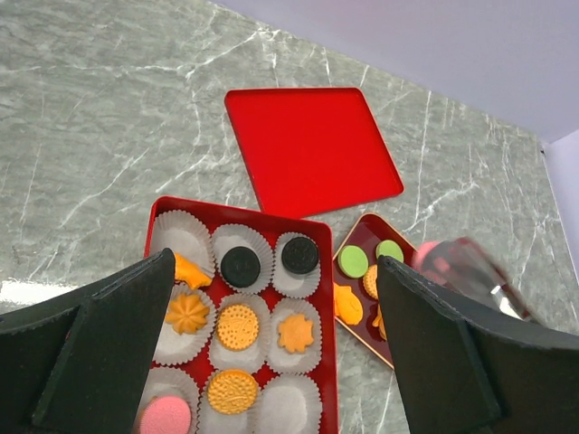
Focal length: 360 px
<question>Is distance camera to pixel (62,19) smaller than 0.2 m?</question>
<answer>no</answer>
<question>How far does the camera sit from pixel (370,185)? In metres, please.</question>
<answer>about 0.547 m</answer>
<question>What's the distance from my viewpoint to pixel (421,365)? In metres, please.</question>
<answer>about 0.099 m</answer>
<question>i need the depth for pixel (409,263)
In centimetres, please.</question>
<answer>about 51.5 cm</answer>
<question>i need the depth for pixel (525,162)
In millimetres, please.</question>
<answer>about 760 mm</answer>
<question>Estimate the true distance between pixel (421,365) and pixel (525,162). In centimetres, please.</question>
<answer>about 83.1 cm</answer>
